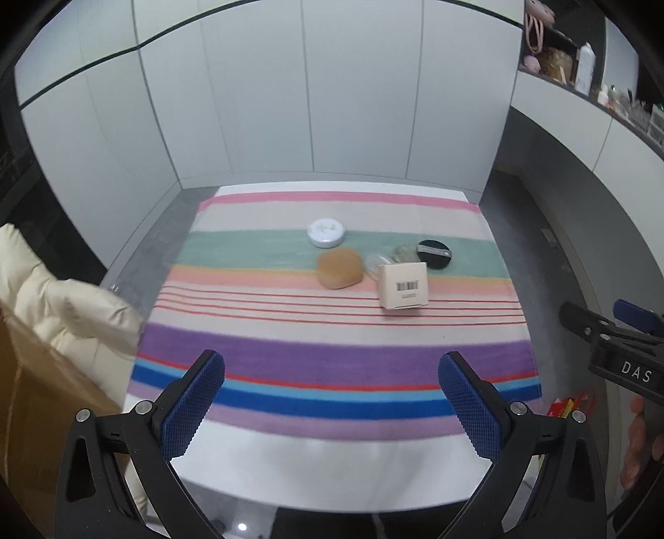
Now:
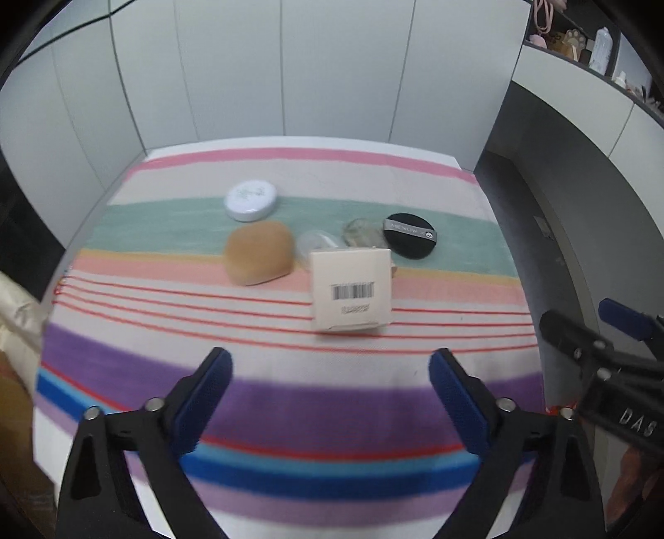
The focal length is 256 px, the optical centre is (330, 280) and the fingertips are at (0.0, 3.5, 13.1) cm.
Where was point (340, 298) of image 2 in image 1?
[401, 290]
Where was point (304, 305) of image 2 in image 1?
[374, 299]
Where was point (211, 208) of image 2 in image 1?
[295, 238]
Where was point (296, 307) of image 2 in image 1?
[369, 300]
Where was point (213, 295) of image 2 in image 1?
[311, 296]
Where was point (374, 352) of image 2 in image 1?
[418, 325]
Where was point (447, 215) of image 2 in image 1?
[458, 239]
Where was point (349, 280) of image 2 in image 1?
[405, 279]
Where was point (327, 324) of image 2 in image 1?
[393, 305]
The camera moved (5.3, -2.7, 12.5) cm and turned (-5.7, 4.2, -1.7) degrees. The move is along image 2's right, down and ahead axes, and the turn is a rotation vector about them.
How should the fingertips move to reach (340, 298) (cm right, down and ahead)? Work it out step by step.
Match in image 1: (401, 290)
Lens distortion: too large to triangulate
Estimated depth ≈ 15.9 cm
Right of the camera = (x - centre x) * depth / focal length = (340 - 330) * 15.9 / 256 = 0.6 cm
Down from the camera = (y - centre y) * depth / focal length = (298 - 280) * 15.9 / 256 = 1.1 cm
Offset = (right, down, depth) - fingertips = (0.6, 1.1, 15.9) - (0.0, 3.5, 13.1) = (0.6, -2.4, 2.8) cm
If I closed now, would that point be between the fingertips? no
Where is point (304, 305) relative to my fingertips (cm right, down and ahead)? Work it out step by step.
Match in image 1: (374, 299)
Lens distortion: small
Without the rotation = (374, 299) rotated by (5.7, -4.2, 1.7) degrees = (355, 274)
Shift in x = 355 - 304 = 51 px
Pixels from centre = 355 - 330 = 25 px
Depth = (focal length * move right - pixels from centre * move ahead) / shift = (256 * 5.3 - 25 * 12.5) / 51 = (1356.8 - 312.5) / 51 = 1044.3 / 51 = 20.5 cm
Right of the camera = (x - centre x) * depth / focal length = (304 - 330) * 20.5 / 256 = -2.1 cm
Down from the camera = (y - centre y) * depth / focal length = (305 - 280) * 20.5 / 256 = 2.0 cm
Offset = (right, down, depth) - fingertips = (-2.1, 2.0, 20.5) - (0.0, 3.5, 13.1) = (-2.1, -1.5, 7.4) cm
If I closed now, would that point be between the fingertips? no
